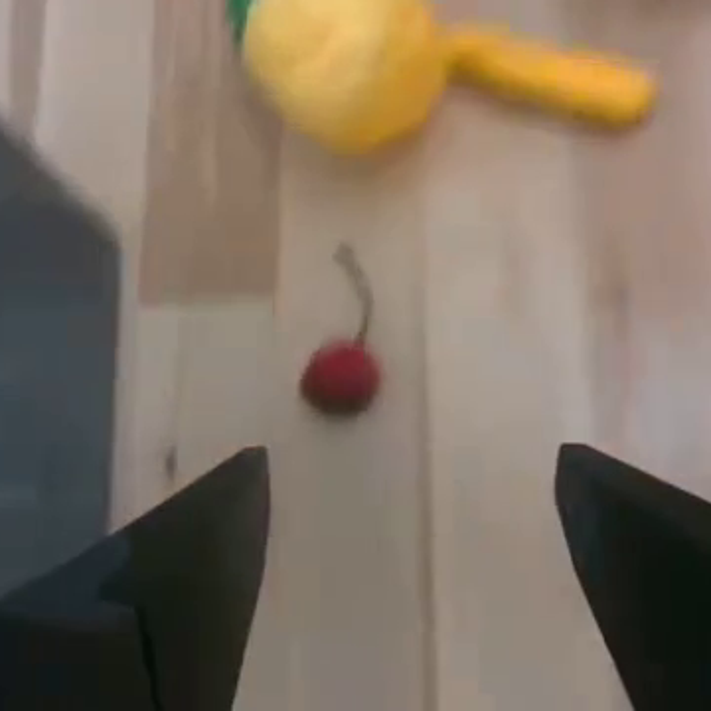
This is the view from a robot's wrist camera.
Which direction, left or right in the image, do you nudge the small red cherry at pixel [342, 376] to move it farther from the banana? left
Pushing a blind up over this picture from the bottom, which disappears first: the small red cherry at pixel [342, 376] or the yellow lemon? the small red cherry
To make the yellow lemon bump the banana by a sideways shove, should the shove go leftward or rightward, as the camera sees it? rightward
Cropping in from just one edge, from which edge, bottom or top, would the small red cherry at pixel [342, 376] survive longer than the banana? top
